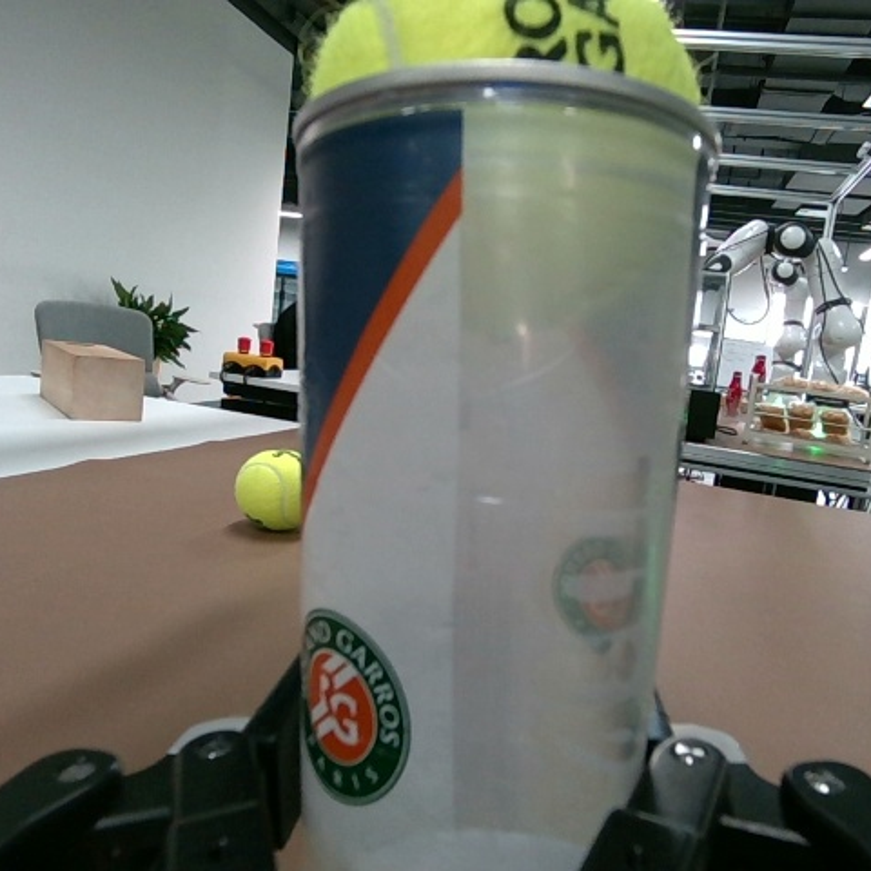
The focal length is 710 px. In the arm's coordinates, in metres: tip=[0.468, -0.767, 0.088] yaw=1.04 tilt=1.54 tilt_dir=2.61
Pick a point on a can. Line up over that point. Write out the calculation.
Can: at (492, 474)
Going straight down, the gripper lands: below the picture
Offset right in the picture ≈ 0.000 m
Offset up in the picture ≈ -0.061 m (as if seen from straight overhead; perspective puts the point's pixel above the landing spot)
Picture right, in the arm's axes = (cos(yaw), sin(yaw)) = (cos(1.04), sin(1.04)) = (0.506, 0.862)
Picture up, in the arm's axes = (-sin(yaw), cos(yaw)) = (-0.862, 0.506)
Move = offset right × picture right + offset up × picture up = 0.000 × (0.506, 0.862) + (-0.061) × (-0.862, 0.506) = (0.053, -0.031) m
New position = tip + move = (0.468, -0.767) + (0.053, -0.031) = (0.521, -0.798) m
Length of the move = √(0.053² + (-0.031)²) = 0.061 m
Lined up already (within 0.02 m)? 0.061 ≥ 0.02, so no
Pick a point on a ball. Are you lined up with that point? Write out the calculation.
Ball: at (499, 40)
Going straight down, the gripper lands: below the picture
Offset right in the picture ≈ -0.006 m
Offset up in the picture ≈ -0.064 m (as if seen from straight overhead; perspective puts the point's pixel above the landing spot)
Picture right, in the arm's axes = (cos(yaw), sin(yaw)) = (cos(1.04), sin(1.04)) = (0.506, 0.862)
Picture up, in the arm's axes = (-sin(yaw), cos(yaw)) = (-0.862, 0.506)
Move = offset right × picture right + offset up × picture up = -0.006 × (0.506, 0.862) + (-0.064) × (-0.862, 0.506) = (0.052, -0.038) m
New position = tip + move = (0.468, -0.767) + (0.052, -0.038) = (0.520, -0.805) m
Length of the move = √(0.052² + (-0.038)²) = 0.064 m
Lined up (within 0.02 m)? 0.064 ≥ 0.02, so no
